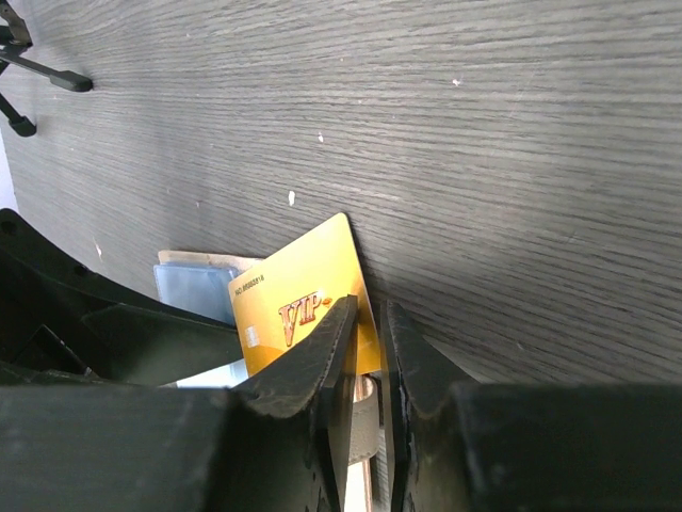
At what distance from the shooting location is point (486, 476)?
0.031 metres

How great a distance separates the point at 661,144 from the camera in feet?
0.281

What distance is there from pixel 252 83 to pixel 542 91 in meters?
0.118

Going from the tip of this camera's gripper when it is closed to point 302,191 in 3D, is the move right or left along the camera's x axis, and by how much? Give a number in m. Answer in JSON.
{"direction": "left", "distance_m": 0.022}

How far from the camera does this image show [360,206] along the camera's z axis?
0.497 feet

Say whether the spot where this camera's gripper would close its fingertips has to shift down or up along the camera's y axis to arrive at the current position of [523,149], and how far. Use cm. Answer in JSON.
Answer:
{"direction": "up", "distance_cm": 4.3}

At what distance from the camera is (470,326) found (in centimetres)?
12.9

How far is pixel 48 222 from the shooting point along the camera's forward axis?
50.6cm

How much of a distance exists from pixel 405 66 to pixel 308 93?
0.043m

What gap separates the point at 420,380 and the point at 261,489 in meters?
0.039

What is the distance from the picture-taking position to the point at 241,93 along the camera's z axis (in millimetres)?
189

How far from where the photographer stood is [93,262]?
1.348 feet

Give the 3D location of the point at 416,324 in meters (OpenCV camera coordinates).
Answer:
(0.024, 0.022, 0.144)

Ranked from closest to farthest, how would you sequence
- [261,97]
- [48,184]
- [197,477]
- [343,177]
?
[197,477]
[343,177]
[261,97]
[48,184]

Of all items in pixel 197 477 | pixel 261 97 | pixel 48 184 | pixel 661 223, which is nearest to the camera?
pixel 197 477

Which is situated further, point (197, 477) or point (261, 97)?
point (261, 97)

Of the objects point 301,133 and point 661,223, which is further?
point 301,133

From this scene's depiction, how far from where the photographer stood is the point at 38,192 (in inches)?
19.99

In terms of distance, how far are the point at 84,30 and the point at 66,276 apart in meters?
0.190

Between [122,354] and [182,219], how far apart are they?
7.7cm

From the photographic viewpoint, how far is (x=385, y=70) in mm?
132

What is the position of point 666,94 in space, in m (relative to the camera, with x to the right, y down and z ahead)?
(0.062, -0.031, 0.083)

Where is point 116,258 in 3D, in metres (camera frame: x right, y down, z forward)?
(-0.167, 0.002, 0.358)

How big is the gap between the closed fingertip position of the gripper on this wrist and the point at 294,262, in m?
0.041

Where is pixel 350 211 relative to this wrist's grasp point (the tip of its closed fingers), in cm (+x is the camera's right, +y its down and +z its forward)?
(-0.5, -3.2, 0.6)

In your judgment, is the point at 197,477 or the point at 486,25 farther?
the point at 486,25

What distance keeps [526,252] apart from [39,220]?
1.863 ft
